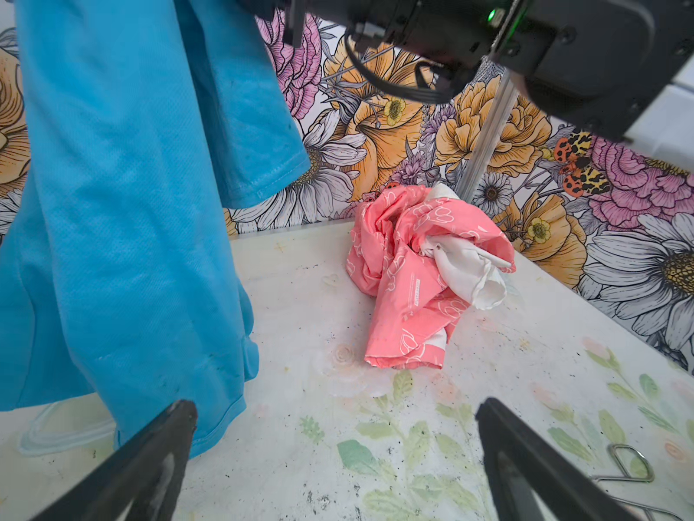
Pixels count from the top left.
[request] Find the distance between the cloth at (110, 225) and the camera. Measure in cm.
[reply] Somewhere near 15.9 cm.
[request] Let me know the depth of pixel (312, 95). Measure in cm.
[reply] 56.1 cm, roughly.
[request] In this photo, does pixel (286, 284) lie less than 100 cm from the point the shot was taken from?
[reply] Yes.
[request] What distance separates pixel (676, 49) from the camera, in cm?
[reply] Pixel (676, 49) sits about 13.0 cm away.
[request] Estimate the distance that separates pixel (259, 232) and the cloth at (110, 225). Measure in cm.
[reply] The distance is about 51.5 cm.
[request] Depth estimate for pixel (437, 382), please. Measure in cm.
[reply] Estimated at 44.0 cm.
